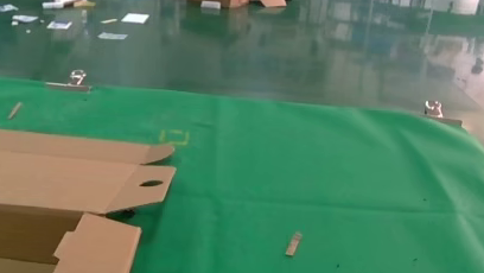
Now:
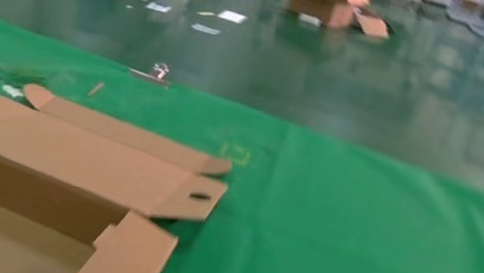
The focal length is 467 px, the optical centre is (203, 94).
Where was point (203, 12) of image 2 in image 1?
[105, 20]
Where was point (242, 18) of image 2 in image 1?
[145, 17]
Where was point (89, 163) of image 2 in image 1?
[27, 181]
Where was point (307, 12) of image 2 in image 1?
out of view
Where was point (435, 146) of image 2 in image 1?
[354, 94]
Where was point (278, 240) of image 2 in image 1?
[238, 205]
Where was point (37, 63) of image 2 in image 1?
out of view
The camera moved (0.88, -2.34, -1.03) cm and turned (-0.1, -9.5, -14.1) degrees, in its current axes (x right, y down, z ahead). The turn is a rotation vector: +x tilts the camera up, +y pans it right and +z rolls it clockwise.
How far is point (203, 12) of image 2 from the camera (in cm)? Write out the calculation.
Same point in image 1: (105, 20)
Lens distortion: small
Corrected for the turn = (105, 20) rotated by (0.1, 9.5, 14.1) degrees = (204, 9)
Disparity in y = 9 − 12 = -3 px, too small to triangulate
Depth ≈ 383.9 cm
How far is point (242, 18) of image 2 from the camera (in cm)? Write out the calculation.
Same point in image 1: (145, 17)
Lens distortion: small
Corrected for the turn = (145, 17) rotated by (0.1, 9.5, 14.1) degrees = (242, 14)
Disparity in y = 14 − 18 = -4 px, too small to triangulate
Depth ≈ 395.2 cm
